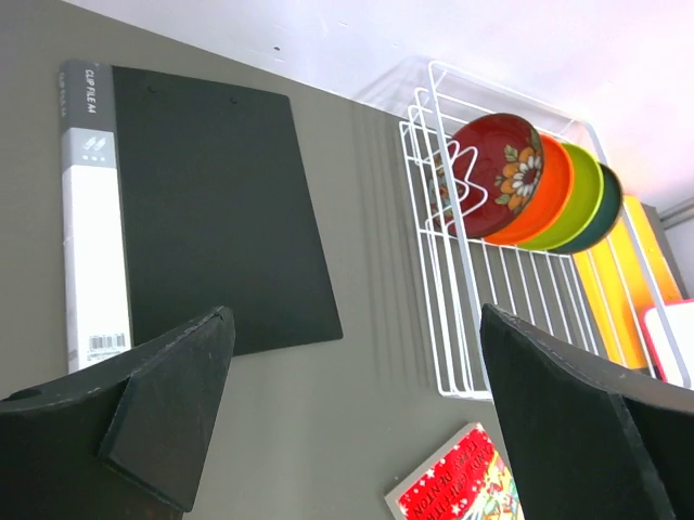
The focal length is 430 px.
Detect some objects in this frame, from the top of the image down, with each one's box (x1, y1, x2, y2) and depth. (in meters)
1. white wire dish rack: [400, 62, 679, 400]; 0.547 m
2. dark red floral bowl: [429, 114, 544, 238]; 0.497 m
3. orange bowl: [485, 134, 575, 245]; 0.501 m
4. green bowl: [519, 143, 604, 250]; 0.511 m
5. dark teal bowl: [550, 164, 624, 253]; 0.538 m
6. yellow board: [574, 196, 681, 368]; 0.686 m
7. red book: [386, 424, 525, 520]; 0.414 m

